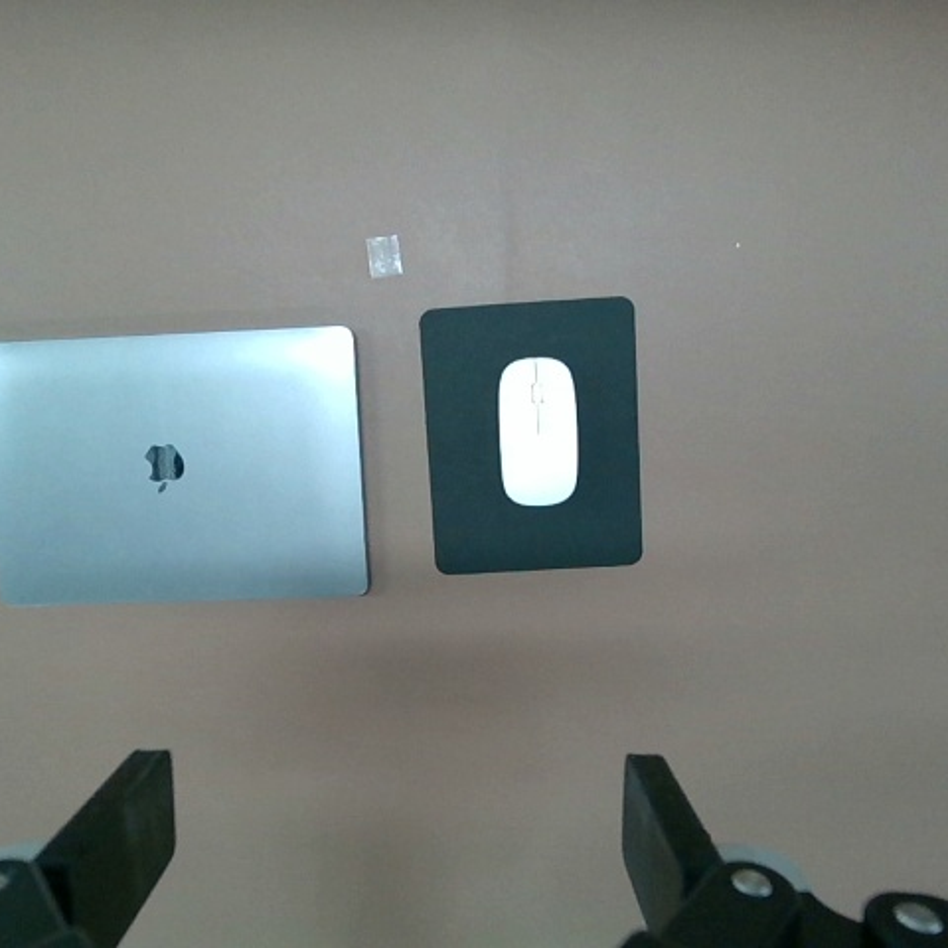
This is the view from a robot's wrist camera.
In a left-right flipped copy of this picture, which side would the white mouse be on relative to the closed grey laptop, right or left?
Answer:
Left
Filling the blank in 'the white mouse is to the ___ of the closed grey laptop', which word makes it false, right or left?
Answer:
Left
